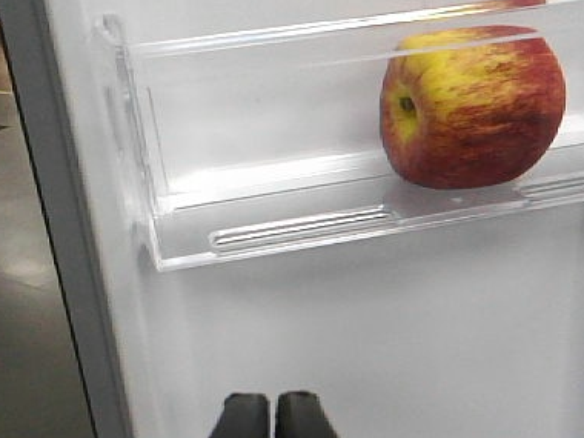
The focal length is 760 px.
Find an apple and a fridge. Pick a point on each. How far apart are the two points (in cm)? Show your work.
Apple: at (471, 112), depth ≈ 32.0 cm
Fridge: at (518, 348), depth ≈ 46.7 cm
Gap across the image ≈ 13.4 cm
Depth gap = 46.7 - 32.0 = 14.7 cm
Total distance = √(gap across the image² + depth gap²) = √(13.4² + 14.7²) = 19.9 cm
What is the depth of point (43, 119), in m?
0.317
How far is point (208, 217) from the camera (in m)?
0.349
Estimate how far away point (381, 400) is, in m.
0.458
